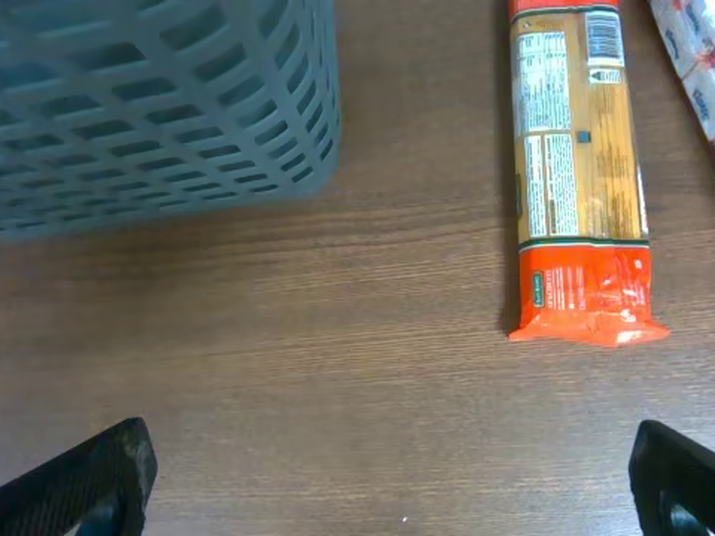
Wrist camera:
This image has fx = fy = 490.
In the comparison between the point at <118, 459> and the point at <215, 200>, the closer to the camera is the point at <118, 459>.
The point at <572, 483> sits 30.9 centimetres from the camera.
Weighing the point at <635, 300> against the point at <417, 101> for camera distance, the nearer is the point at <635, 300>.
